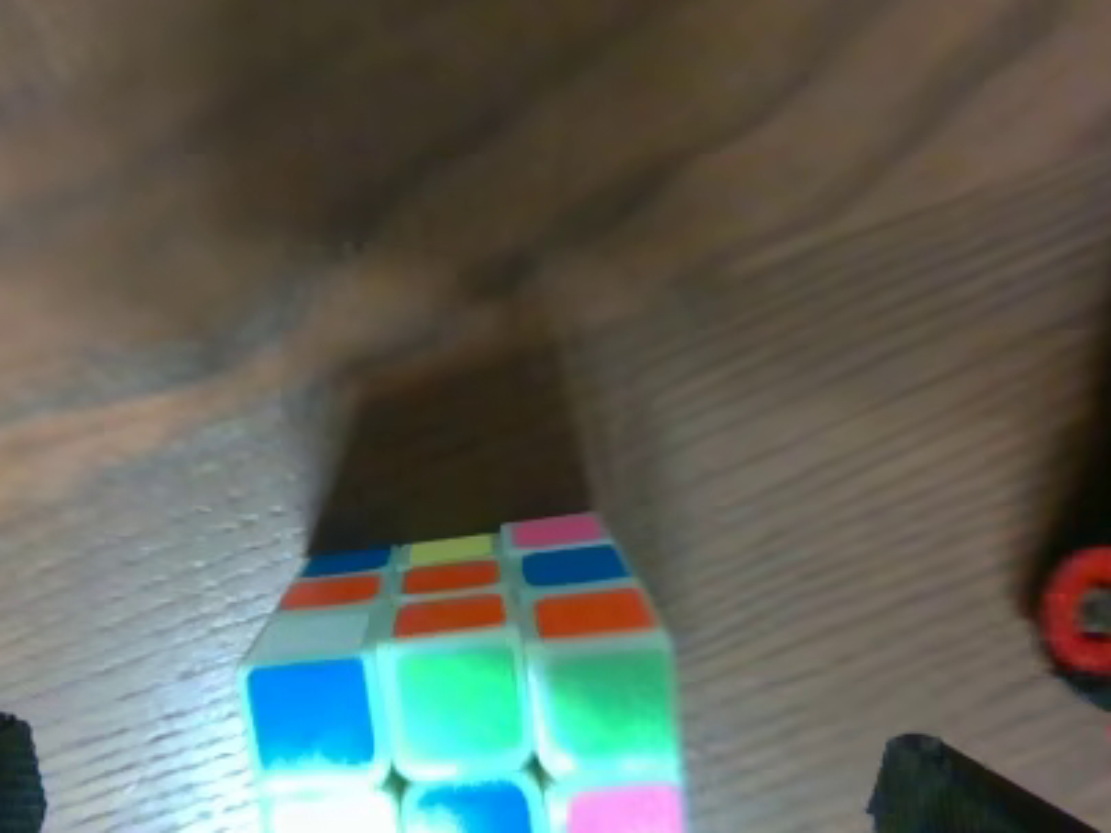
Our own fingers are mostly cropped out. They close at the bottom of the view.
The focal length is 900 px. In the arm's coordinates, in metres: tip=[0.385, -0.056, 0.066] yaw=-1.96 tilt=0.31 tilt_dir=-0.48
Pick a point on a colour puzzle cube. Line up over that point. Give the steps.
Colour puzzle cube: pixel (460, 674)
Spot straight below the gripper: (442, 721)
Gap right in the image ≈ 0.003 m
Gap up in the image ≈ 0.007 m
Image right, in the arm's axes = (cos(yaw), sin(yaw)) = (cos(-1.96), sin(-1.96)) = (-0.379, -0.925)
Image up, in the arm's axes = (-sin(yaw), cos(yaw)) = (0.925, -0.379)
Move = gap right * image right + gap up * image up = 0.003 * (-0.379, -0.925) + 0.007 * (0.925, -0.379) = (0.005, -0.005) m
Goal = tip + move = (0.385, -0.056) + (0.005, -0.005) = (0.390, -0.061) m
Distance to move = sqrt(0.005^2 + (-0.005)^2) = 0.007 m
Lined up already (within 0.02 m)? 0.007 < 0.02, so yes
